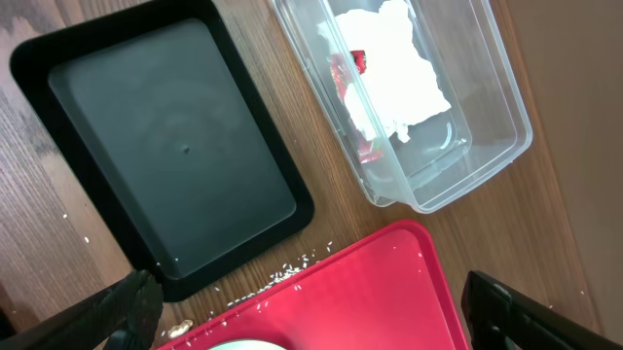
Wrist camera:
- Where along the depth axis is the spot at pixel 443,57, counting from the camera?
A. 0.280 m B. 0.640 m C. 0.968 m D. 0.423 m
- D
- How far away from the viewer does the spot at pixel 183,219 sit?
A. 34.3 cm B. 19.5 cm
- A
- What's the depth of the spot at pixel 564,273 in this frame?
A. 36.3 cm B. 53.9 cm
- B
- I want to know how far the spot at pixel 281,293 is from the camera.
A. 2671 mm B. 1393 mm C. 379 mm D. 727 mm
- C
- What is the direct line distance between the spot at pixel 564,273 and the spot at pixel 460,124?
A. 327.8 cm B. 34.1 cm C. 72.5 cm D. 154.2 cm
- B
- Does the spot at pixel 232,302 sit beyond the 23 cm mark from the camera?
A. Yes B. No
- A
